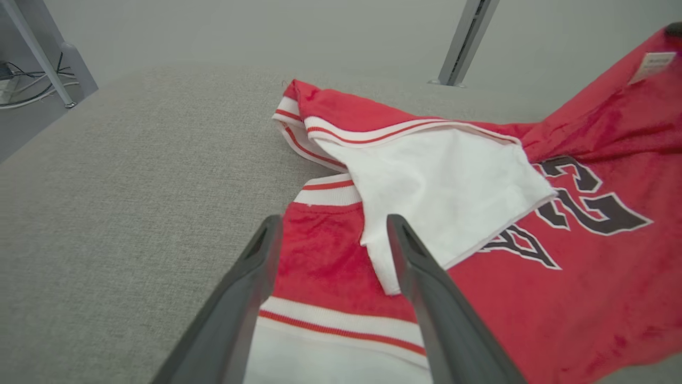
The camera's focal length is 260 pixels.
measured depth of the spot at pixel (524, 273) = 0.156m
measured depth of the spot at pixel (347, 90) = 0.308m
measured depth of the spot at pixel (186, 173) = 0.194m
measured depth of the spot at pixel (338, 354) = 0.117m
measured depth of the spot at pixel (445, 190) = 0.167m
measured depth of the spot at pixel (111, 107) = 0.255m
